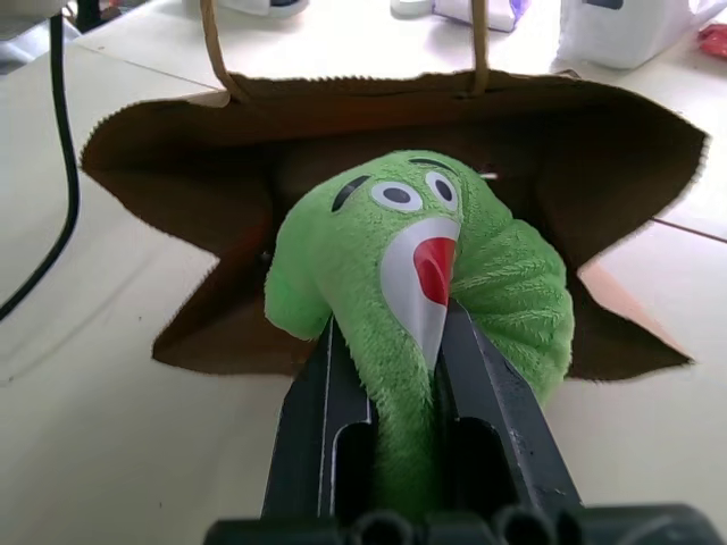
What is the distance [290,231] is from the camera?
0.100 m

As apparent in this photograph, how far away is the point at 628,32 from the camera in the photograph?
360 mm

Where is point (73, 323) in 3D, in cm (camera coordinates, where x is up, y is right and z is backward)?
(-3.2, -18.5, -28.8)

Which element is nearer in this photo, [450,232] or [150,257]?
[450,232]

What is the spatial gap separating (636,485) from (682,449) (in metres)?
0.027

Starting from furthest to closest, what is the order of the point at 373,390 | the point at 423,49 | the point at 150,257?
the point at 423,49, the point at 150,257, the point at 373,390

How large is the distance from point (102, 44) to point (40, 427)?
19.70 inches

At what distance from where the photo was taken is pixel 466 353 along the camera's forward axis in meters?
0.068

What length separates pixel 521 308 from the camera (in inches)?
4.06

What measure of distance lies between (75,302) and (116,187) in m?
0.180

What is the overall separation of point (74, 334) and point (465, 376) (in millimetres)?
295

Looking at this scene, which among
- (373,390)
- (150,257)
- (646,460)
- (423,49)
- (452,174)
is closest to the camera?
(373,390)

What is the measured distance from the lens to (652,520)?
4.7 centimetres

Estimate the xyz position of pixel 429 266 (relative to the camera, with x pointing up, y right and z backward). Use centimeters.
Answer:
(0.1, 1.2, -7.5)

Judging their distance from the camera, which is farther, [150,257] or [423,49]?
[423,49]

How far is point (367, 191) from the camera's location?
0.288 ft

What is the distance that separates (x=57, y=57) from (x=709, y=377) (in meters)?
0.359

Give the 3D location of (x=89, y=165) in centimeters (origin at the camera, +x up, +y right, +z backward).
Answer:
(3.7, -9.2, -15.2)

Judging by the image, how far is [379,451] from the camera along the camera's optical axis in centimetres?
6.1

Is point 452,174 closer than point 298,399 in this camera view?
No

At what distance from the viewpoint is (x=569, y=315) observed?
0.107m

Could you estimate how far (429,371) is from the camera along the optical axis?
2.57 inches

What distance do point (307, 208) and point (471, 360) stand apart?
0.163 feet
